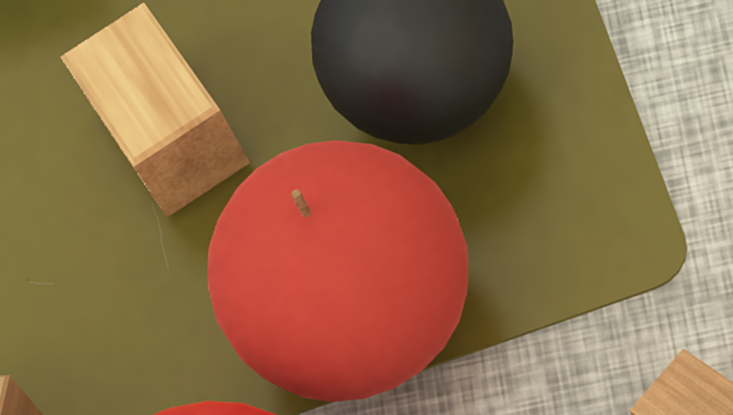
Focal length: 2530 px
- Depth reading at the point at column 365, row 372, in metres?
- That's 0.653 meters.
- Could you estimate how far the block near column 156, row 109 is from the camera, in metres?
- Its depth is about 0.715 meters.
- What's the camera's distance to the point at column 317, row 198, in metres?
- Depth: 0.650 meters.
- please estimate depth for the point at column 224, row 258
Report lengths in metres.
- Maybe 0.658 meters.
- Estimate the distance between the camera and the point at column 423, row 250. Report lengths in metres.
- It's 0.649 meters away.
- What's the straight distance from the block near column 156, row 109 over to the point at column 423, row 250, in metres?
- The distance is about 0.106 meters.
- Distance from the point at column 634, row 335 to the point at column 474, row 284, in metres?
- About 0.048 meters apart.
- Need depth of the point at column 451, row 296 from the camera. Report lengths in metres.
- 0.658 meters, roughly.
